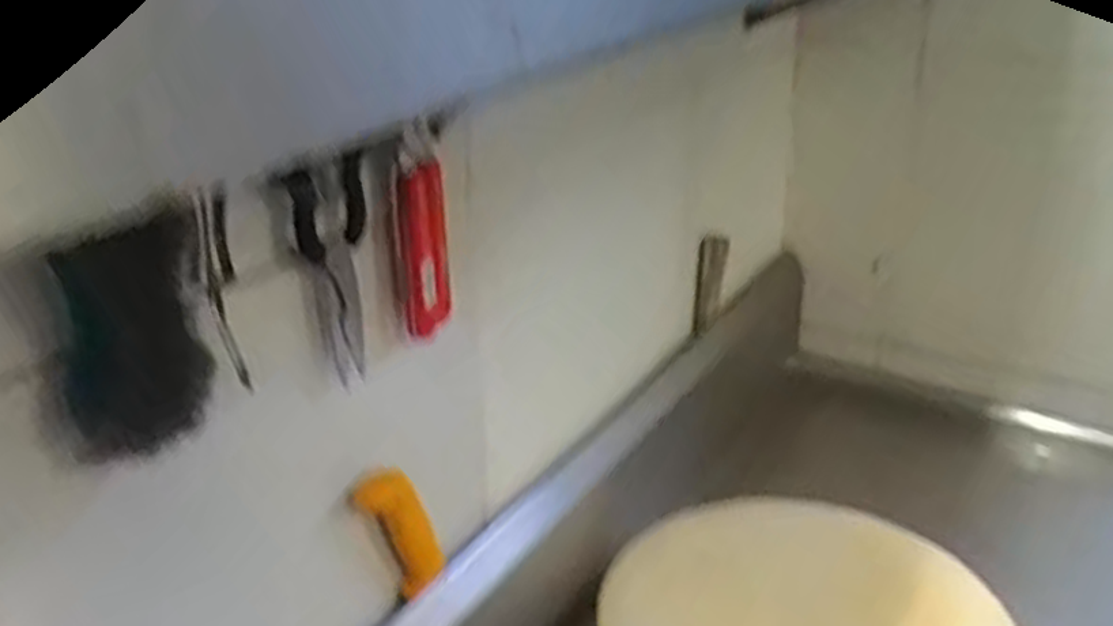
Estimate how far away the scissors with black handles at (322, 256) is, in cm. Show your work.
Edges: (342, 156), (357, 379)
Physical size across the line of sight ≈ 13.5 cm
Apparent size = √((357 - 342)² + (379 - 156)²) = 224 px
Focal length ≈ 1020 px
Depth = focal length × physical size / apparent size = 1020 × 13.5 / 224 = 61.5 cm
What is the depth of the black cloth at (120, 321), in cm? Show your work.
Edges: (129, 226), (129, 456)
Physical size across the line of sight ≈ 10.9 cm
Apparent size = 456 - 226 = 230 px
Depth = focal length × physical size / apparent size = 1020 × 10.9 / 230 = 48.3 cm
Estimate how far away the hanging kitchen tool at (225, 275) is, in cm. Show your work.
Edges: (211, 188), (241, 383)
Physical size across the line of sight ≈ 10.6 cm
Apparent size = √((241 - 211)² + (383 - 188)²) = 197 px
Depth = focal length × physical size / apparent size = 1020 × 10.6 / 197 = 54.9 cm
